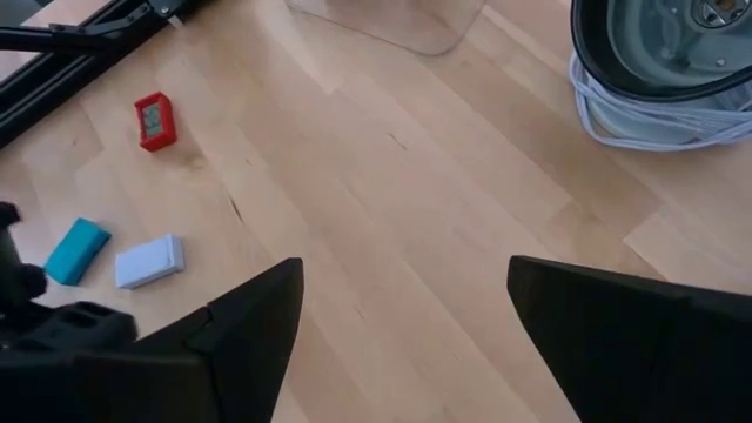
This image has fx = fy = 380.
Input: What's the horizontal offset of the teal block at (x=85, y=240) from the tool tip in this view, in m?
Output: 0.307 m to the left
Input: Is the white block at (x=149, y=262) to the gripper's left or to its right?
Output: Left
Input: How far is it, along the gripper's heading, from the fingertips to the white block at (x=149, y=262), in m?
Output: Approx. 0.224 m
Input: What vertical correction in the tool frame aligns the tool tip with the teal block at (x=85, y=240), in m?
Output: 0.107 m down
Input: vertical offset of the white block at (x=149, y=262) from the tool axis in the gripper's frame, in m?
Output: 0.117 m down
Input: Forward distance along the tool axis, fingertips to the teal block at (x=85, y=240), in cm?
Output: Approx. 25.3 cm
